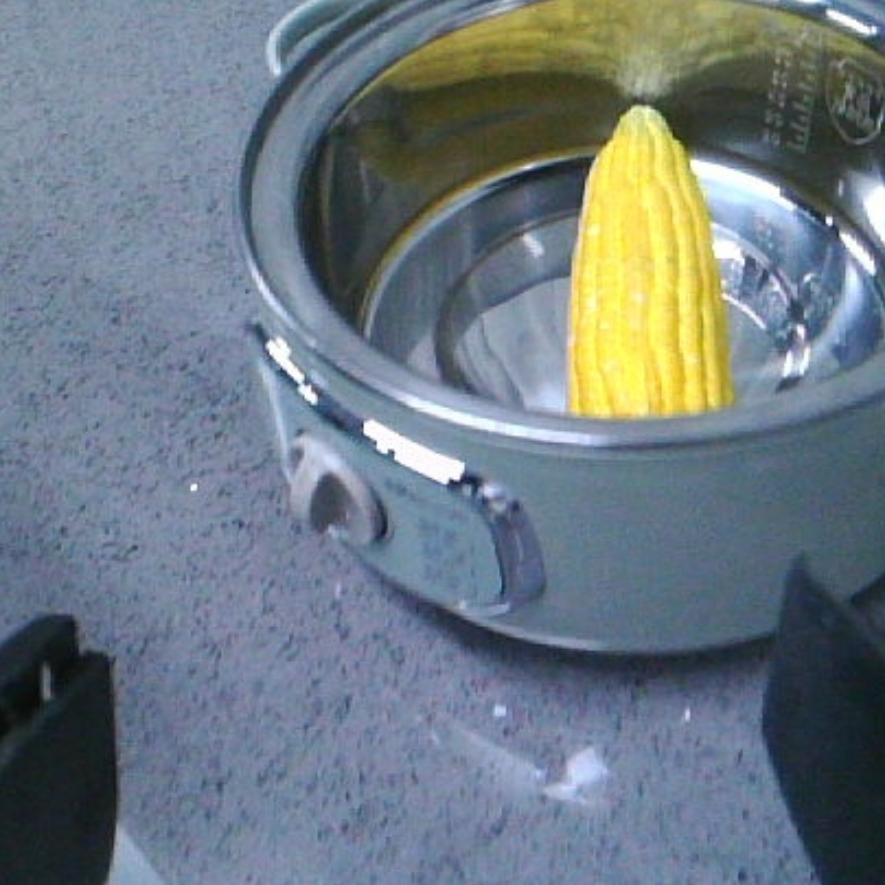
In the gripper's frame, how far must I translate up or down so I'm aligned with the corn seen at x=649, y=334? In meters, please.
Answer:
Move the gripper 0.028 meters down.
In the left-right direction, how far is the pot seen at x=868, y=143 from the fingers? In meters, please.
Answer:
0.150 meters right.
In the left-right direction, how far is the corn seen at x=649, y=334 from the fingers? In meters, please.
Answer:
0.068 meters right.
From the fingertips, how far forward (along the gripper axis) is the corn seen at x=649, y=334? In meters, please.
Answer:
That'd be 0.216 meters.
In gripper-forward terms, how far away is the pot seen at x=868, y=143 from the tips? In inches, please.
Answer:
The pot seen at x=868, y=143 is 11.0 inches ahead.
